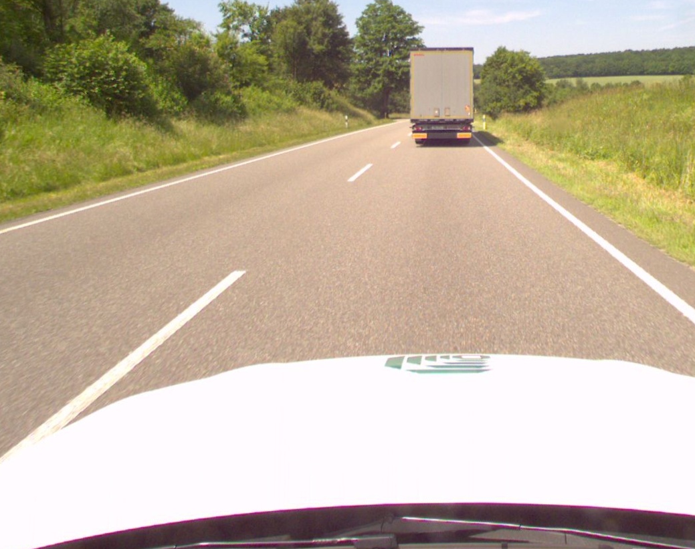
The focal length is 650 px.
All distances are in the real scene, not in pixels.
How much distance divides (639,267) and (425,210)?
4.18 meters

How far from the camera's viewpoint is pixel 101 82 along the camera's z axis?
23.2 m

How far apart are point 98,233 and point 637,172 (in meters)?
10.6

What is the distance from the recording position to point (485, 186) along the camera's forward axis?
12490 mm

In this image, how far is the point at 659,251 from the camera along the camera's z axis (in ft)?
21.6

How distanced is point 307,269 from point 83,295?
1.95 m

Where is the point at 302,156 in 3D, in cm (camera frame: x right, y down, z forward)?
(-146, -387, 2168)

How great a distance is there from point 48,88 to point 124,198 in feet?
37.9

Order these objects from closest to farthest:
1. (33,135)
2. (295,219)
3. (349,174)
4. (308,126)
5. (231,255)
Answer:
(231,255), (295,219), (349,174), (33,135), (308,126)

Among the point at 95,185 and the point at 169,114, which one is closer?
the point at 95,185

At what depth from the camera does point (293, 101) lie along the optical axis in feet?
169

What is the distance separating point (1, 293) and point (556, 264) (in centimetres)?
499

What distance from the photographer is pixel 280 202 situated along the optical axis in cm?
1121

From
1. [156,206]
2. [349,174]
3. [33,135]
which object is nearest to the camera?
[156,206]

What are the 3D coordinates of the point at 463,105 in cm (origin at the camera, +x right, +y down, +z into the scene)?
(443, -622, 2383)

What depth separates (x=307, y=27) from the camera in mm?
63625

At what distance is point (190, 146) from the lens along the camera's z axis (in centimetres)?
2208

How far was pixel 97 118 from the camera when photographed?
70.4 feet

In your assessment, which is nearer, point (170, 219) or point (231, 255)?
point (231, 255)

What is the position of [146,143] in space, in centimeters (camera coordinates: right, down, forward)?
(-676, -444, 2262)

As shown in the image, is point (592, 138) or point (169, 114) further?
point (169, 114)

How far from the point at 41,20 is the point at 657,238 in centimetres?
3188

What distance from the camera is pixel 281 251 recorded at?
7.31 meters
